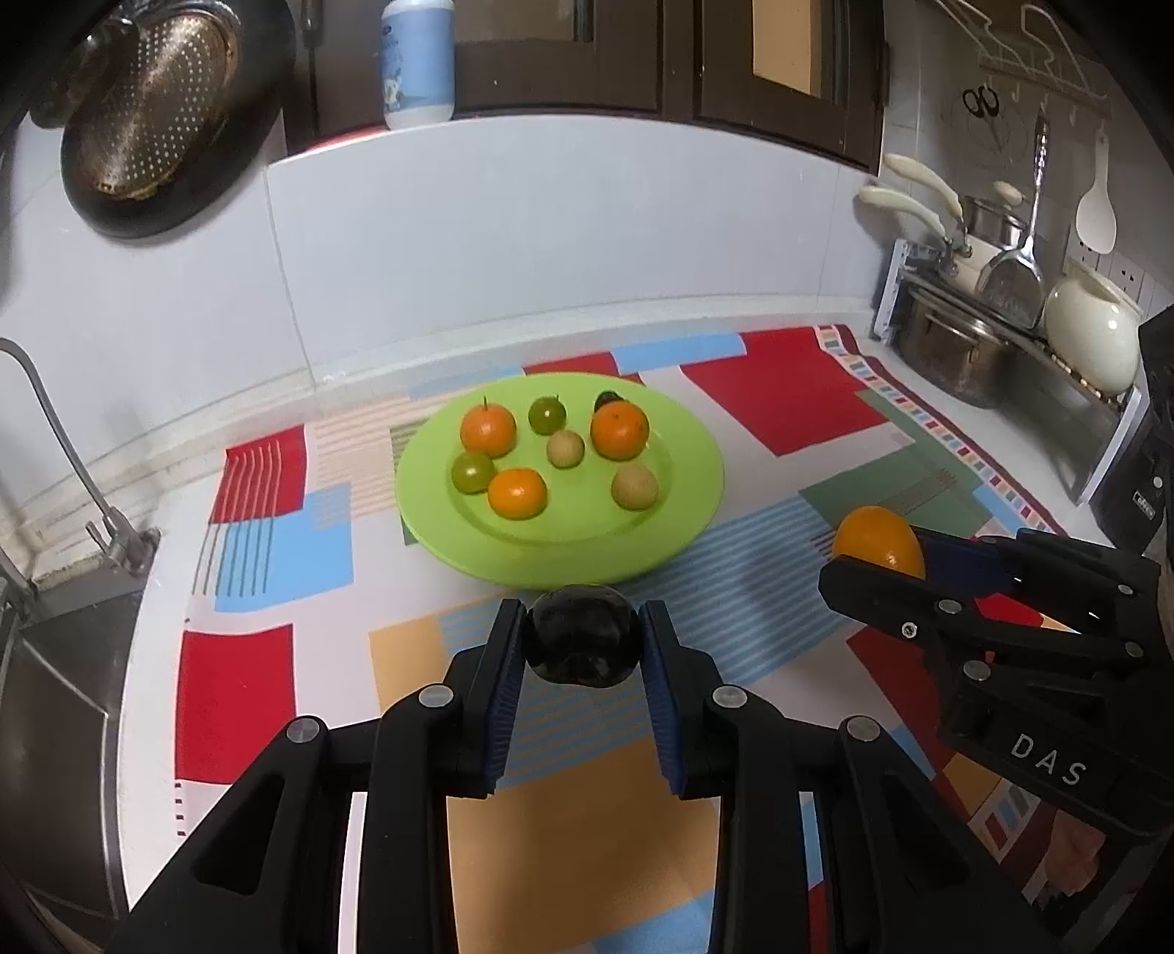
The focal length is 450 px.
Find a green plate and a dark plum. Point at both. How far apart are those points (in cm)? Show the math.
Green plate: at (690, 478), depth ≈ 28.6 cm
Dark plum: at (584, 635), depth ≈ 10.5 cm
Gap in the image plane ≈ 8.4 cm
Depth gap = 28.6 - 10.5 = 18.1 cm
Straight-line distance = √(gap in the image plane² + depth gap²) = √(8.4² + 18.1²) = 20.0 cm
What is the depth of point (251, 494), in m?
0.29
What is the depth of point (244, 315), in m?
0.27
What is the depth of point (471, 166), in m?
0.27
